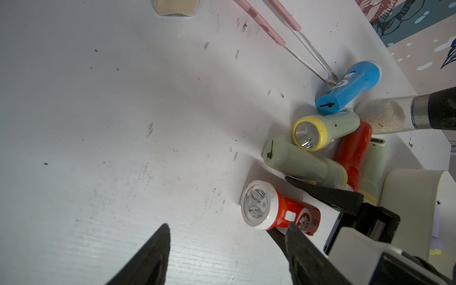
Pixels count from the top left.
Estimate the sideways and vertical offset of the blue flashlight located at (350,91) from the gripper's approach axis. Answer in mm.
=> 185 mm right / 40 mm up
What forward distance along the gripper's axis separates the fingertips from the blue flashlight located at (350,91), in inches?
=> approximately 7.2 in
